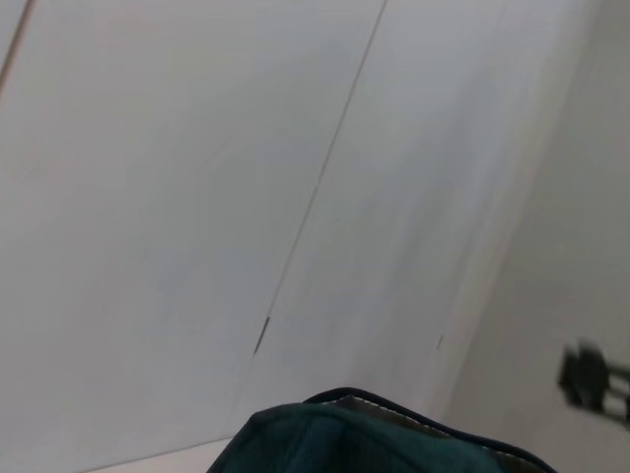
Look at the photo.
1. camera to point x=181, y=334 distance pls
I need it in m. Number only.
0.544
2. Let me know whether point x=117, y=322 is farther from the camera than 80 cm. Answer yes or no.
No.
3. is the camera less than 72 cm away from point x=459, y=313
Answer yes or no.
No.
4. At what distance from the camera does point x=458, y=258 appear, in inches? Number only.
49.0
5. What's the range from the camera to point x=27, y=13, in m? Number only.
0.330
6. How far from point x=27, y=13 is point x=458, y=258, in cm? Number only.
102.7
